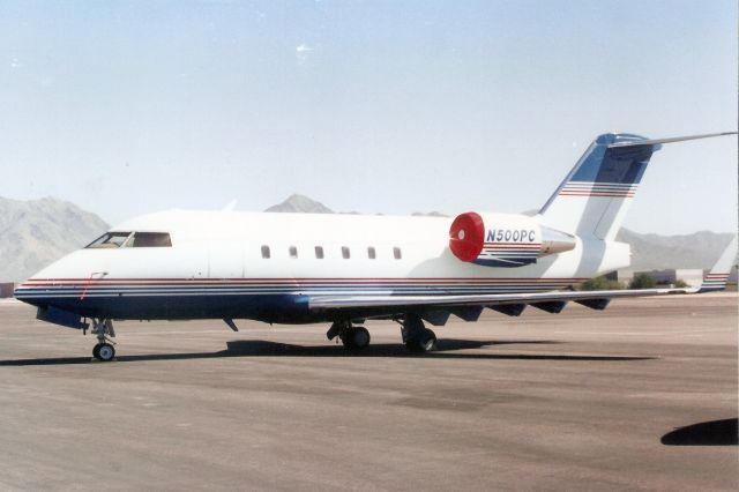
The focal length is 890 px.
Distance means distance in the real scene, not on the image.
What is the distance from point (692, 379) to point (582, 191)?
35.6 ft

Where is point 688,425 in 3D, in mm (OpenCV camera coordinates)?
(3748, 2108, 10445)

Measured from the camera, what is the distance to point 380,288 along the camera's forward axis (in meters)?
22.6

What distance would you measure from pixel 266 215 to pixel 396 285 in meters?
3.78

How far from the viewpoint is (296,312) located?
70.3ft

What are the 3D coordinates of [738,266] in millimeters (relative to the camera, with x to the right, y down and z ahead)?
(4354, 238, 10500)

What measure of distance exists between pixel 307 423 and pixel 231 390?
358 cm

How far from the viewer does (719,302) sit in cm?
6431

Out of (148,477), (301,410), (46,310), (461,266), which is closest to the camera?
(148,477)

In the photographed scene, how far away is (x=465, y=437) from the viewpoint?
9.80m

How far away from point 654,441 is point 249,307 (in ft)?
42.7

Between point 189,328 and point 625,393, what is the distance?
1099 inches

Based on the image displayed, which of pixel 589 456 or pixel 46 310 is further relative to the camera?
pixel 46 310

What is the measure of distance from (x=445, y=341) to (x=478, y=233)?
4.70 metres

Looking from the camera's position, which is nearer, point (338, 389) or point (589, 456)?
point (589, 456)

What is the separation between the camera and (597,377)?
1577 centimetres

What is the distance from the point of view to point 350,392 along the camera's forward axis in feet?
45.5

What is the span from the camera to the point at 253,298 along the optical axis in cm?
2091

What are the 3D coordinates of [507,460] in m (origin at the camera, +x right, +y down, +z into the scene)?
(1.33, 2.06, 8.55)

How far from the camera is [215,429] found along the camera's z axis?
10.4 meters

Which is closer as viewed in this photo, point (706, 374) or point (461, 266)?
point (706, 374)

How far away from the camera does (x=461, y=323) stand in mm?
39406

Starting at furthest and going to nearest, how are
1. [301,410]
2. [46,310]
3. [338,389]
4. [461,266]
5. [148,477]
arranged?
[461,266] > [46,310] > [338,389] > [301,410] > [148,477]
